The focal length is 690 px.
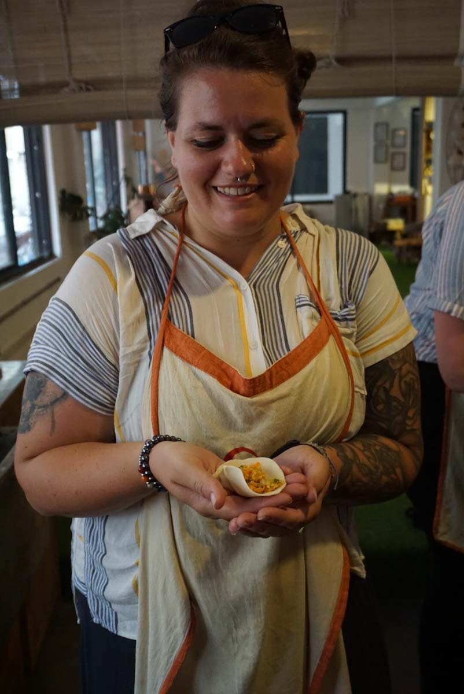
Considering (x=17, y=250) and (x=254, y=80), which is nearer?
(x=254, y=80)

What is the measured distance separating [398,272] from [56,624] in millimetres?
9249

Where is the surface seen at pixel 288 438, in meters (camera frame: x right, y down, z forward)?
(0.09, 0.15, 1.15)

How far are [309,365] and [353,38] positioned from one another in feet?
3.87

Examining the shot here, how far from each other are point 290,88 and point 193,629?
92cm

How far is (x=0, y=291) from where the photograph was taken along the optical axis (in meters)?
4.71

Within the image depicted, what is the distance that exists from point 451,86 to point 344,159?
1596cm

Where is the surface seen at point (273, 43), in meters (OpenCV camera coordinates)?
(0.07, -0.50, 1.13)

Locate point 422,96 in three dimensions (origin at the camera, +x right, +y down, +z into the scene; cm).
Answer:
(56, -75, 204)

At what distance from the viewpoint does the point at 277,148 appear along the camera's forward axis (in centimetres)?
114

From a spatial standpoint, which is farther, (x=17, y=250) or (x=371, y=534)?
(x=17, y=250)

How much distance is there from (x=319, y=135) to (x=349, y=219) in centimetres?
283

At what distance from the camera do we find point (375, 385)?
4.16 feet

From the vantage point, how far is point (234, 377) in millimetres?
1117

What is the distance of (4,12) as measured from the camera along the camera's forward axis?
5.99 ft

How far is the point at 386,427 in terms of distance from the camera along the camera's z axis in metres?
1.28

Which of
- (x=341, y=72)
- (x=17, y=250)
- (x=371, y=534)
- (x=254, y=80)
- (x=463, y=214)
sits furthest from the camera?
(x=17, y=250)

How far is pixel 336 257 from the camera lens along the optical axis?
126 centimetres

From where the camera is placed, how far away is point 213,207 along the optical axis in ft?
3.76

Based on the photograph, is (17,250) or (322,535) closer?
(322,535)

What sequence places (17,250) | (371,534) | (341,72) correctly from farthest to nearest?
1. (17,250)
2. (371,534)
3. (341,72)

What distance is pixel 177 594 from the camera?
110 cm

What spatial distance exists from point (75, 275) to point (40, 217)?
598 cm
